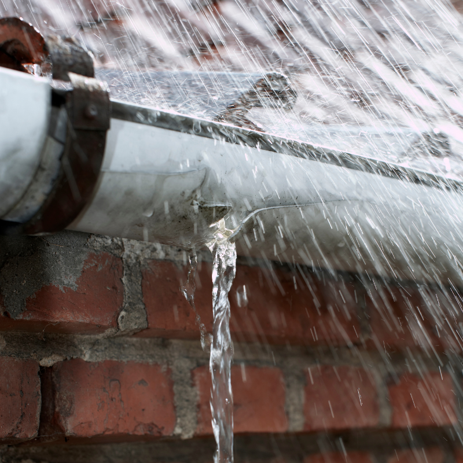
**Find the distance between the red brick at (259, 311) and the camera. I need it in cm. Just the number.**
67.2

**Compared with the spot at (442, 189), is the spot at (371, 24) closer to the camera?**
No

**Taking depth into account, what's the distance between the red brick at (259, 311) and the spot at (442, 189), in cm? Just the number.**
21.3

